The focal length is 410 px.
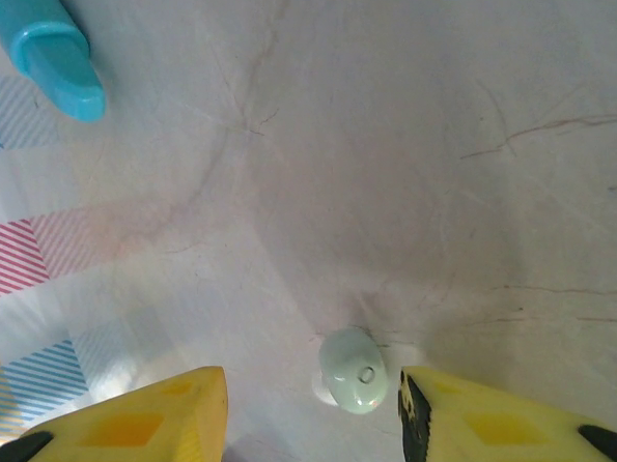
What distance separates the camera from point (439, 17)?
0.07 meters

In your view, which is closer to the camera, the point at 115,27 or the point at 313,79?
the point at 313,79

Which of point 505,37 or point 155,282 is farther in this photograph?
point 155,282

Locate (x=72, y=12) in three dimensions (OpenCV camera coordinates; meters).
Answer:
(-0.113, -0.104, 0.192)

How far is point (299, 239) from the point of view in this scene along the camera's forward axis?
0.12 metres

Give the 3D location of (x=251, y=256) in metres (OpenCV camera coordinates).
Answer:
(-0.019, 0.009, 0.137)

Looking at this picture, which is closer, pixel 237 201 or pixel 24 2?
pixel 237 201

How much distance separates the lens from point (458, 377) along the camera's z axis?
0.09 meters

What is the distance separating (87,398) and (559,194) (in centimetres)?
67.6

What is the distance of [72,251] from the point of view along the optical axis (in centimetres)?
34.7

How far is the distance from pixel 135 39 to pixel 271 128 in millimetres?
83

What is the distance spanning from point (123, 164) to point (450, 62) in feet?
0.57

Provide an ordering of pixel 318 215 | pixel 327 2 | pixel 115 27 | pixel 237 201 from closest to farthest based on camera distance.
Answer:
pixel 327 2
pixel 318 215
pixel 237 201
pixel 115 27

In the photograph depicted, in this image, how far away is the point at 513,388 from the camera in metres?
0.08

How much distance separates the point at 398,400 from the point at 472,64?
7.4 centimetres

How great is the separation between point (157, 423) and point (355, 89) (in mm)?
75

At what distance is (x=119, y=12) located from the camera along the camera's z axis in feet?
0.51

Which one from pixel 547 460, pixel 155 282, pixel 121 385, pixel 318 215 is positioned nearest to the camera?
pixel 547 460

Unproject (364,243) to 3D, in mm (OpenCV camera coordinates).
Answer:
(13, 3, 98)

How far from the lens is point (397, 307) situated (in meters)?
0.10

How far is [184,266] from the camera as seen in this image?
181 millimetres

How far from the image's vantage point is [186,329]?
0.662 ft

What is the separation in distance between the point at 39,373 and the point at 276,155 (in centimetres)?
59.3
